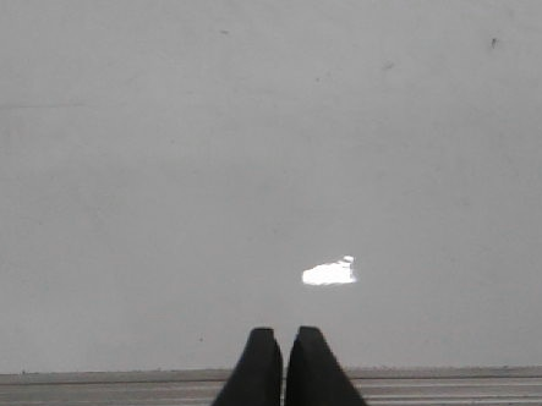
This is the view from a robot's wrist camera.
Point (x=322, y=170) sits 17 cm from the camera.
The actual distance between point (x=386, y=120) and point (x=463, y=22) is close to 4 cm.
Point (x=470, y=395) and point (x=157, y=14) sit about 14 cm from each other.
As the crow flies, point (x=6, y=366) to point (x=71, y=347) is 2 cm.
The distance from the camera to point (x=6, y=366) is 17 cm.
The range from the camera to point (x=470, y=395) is 17 cm.
